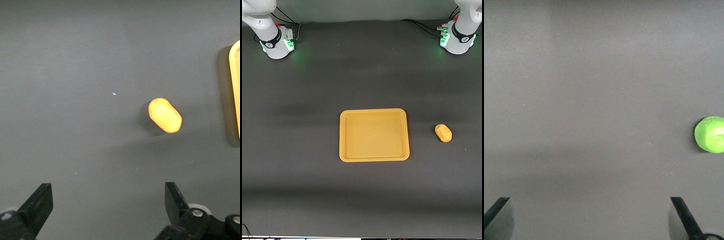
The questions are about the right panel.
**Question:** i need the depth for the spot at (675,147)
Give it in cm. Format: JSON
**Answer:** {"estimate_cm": 59.0}

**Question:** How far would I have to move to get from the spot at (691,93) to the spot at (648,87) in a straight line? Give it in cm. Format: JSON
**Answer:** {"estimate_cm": 9.2}

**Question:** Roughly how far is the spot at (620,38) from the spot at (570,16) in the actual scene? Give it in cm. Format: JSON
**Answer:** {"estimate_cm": 11.6}

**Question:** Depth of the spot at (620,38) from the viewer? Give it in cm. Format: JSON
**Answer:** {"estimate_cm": 55.3}

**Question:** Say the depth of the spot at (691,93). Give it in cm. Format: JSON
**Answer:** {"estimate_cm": 56.8}

